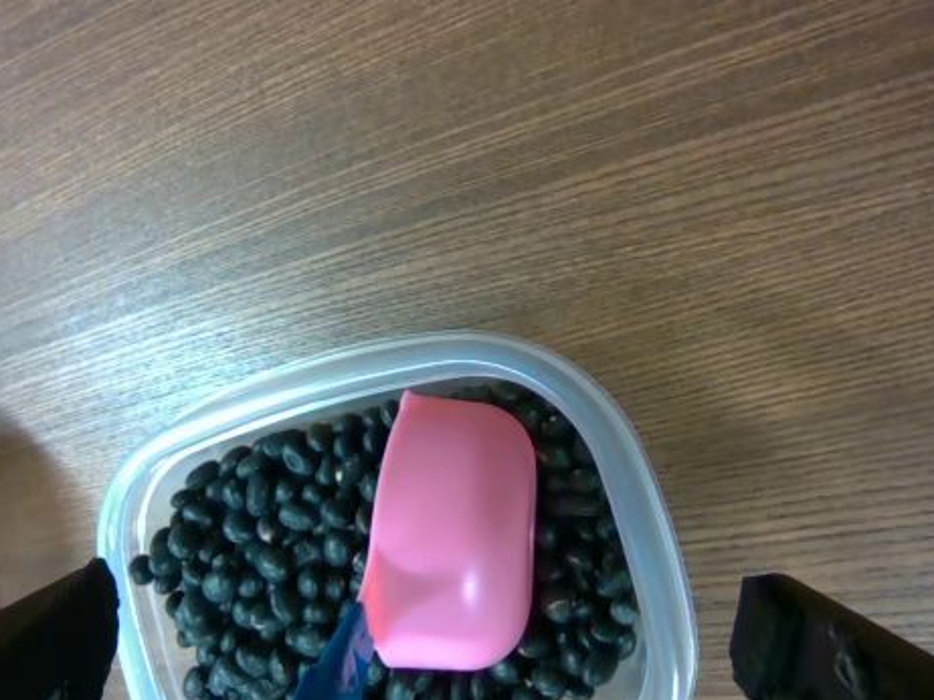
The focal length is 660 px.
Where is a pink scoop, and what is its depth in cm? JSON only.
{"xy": [449, 559], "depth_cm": 15.6}
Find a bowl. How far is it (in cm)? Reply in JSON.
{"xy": [346, 381], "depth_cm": 17.2}
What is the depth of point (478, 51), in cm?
22.6
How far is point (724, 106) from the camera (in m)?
0.200
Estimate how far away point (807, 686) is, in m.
0.081
